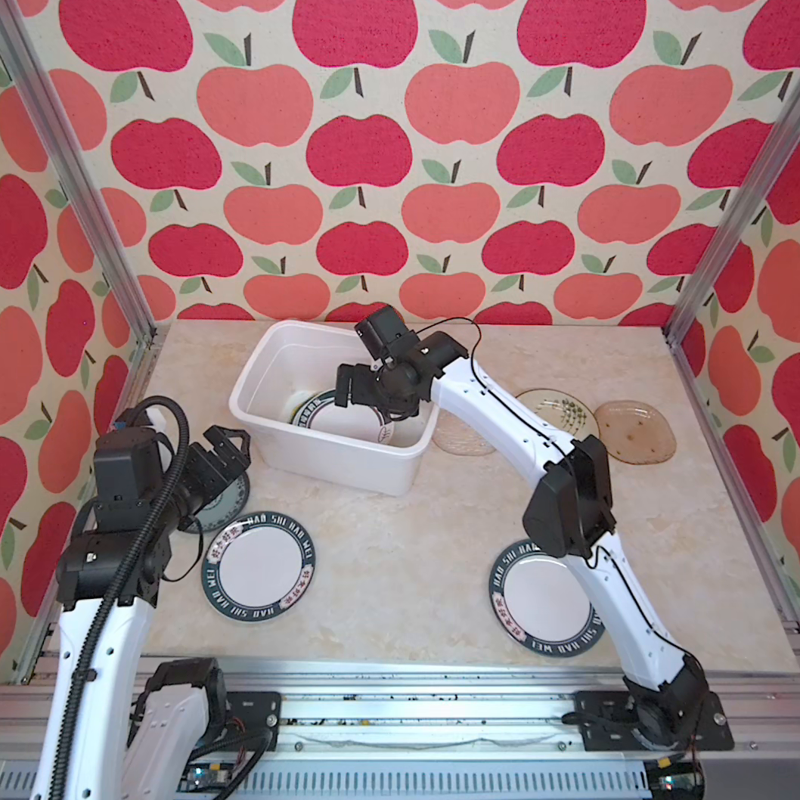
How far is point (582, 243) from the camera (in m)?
1.108
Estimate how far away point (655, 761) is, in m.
0.730
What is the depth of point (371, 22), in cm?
83.1
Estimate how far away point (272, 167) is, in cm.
99.2
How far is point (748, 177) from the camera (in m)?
0.982
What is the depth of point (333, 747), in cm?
73.9
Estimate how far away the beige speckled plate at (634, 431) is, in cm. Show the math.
True size ≈ 14.8 cm
Opposite edges: (605, 402), (663, 460)
Apparent size = √((663 − 605)² + (460 − 402)²) = 82 px
Focal length ≈ 550 px
Distance from the camera = focal length × true size / apparent size = 550 × 14.8 / 82 = 99.3 cm
